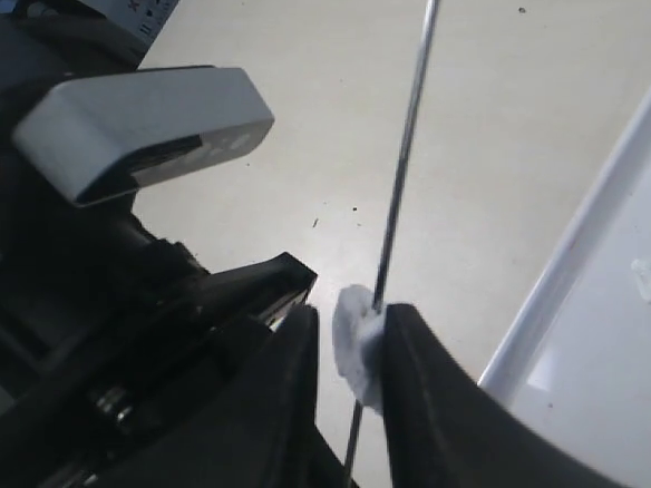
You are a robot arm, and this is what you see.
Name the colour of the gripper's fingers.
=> Black
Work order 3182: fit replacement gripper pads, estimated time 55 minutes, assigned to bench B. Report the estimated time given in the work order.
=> The estimated time is 55 minutes.
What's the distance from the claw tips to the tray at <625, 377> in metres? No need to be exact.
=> 0.22 metres
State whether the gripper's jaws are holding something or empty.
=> Holding something
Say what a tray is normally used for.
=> Holding or carrying items
